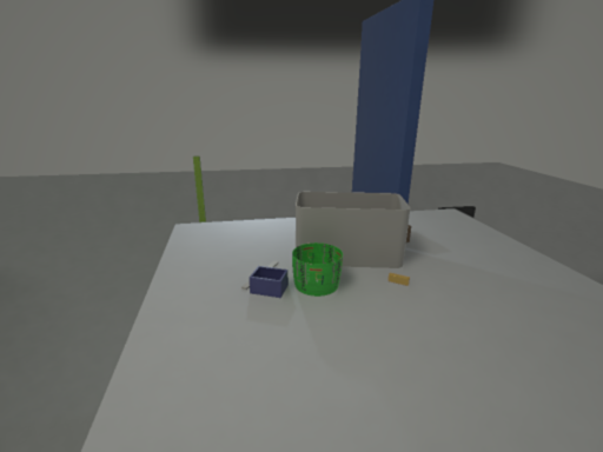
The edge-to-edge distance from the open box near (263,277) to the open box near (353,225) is 4.4 in.
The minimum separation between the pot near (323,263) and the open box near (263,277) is 0.4 in.
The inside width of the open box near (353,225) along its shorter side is 6.0 in.
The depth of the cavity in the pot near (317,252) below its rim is 3.2 in.
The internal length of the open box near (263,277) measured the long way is 2.7 in.
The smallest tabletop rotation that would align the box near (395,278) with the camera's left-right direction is 27°.
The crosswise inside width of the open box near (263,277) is 2.0 in.
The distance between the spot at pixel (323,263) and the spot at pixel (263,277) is 6.2 in.
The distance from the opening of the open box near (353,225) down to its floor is 6.4 in.
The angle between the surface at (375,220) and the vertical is 0°.
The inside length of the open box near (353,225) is 11.5 in.
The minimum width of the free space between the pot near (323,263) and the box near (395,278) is 4.9 in.
